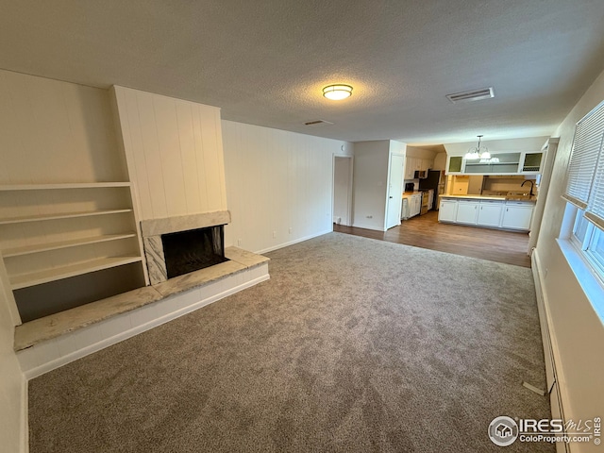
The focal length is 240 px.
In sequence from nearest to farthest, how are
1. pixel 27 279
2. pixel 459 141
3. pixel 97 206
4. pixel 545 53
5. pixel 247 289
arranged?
pixel 545 53 → pixel 27 279 → pixel 97 206 → pixel 247 289 → pixel 459 141

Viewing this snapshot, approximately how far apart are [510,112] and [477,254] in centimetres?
264

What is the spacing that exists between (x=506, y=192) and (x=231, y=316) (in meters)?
8.88

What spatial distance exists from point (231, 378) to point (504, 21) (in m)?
2.96

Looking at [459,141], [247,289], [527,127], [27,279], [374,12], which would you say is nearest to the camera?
[374,12]

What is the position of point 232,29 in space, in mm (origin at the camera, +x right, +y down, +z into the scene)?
(-427, -1212, 1451)

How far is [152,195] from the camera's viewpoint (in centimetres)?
273

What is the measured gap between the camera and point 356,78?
214cm

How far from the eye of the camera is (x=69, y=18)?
1349 millimetres

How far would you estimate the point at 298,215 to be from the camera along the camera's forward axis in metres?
5.49

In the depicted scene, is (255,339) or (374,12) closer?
(374,12)

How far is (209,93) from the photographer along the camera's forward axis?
262 cm

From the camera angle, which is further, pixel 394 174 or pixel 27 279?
pixel 394 174

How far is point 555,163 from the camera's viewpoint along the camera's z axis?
3.86 meters

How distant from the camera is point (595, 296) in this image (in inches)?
57.1

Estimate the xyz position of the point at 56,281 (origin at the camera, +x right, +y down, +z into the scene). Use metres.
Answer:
(-2.54, 0.57, 2.43)

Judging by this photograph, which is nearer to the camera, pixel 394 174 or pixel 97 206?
pixel 97 206

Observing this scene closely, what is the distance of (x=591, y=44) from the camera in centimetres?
156

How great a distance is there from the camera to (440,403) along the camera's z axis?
166cm

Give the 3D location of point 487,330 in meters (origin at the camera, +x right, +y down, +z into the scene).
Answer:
(1.91, 1.07, 2.42)

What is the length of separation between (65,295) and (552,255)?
17.8ft

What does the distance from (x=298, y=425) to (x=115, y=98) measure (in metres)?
3.30

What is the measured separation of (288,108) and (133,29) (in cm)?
190
